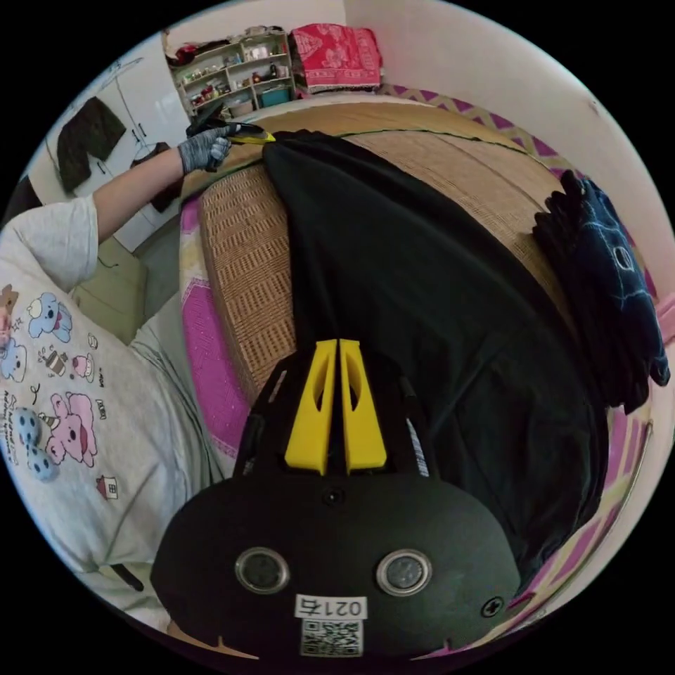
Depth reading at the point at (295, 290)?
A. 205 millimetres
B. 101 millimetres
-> A.
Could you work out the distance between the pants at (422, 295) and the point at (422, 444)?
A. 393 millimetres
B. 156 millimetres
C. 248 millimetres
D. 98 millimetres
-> B.
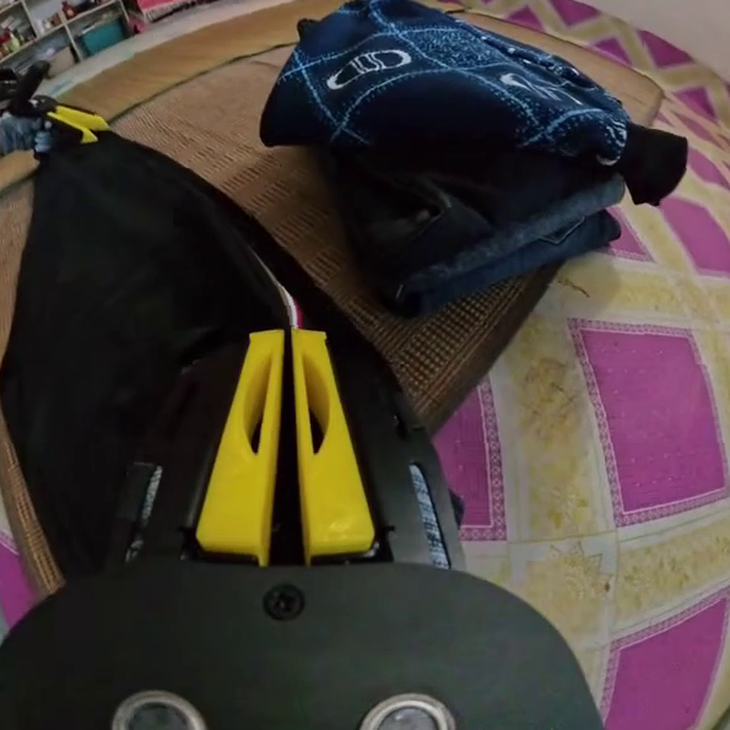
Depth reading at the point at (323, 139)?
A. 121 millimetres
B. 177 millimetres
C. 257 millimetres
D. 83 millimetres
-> C.
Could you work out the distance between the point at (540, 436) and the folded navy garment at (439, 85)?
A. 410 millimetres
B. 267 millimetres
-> B.
